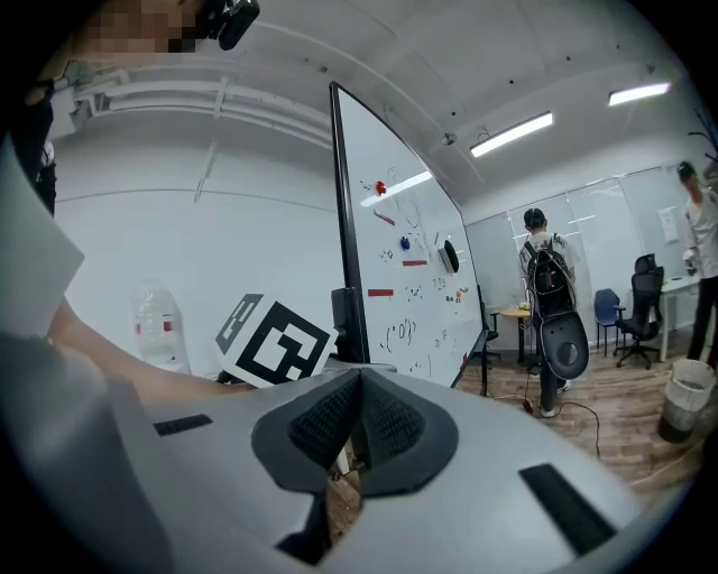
more distant: pixel (208, 311) or pixel (296, 276): Pixel (296, 276).
camera-to-pixel (429, 147) distance: 8 feet.
camera-to-pixel (488, 318) distance: 9 feet.
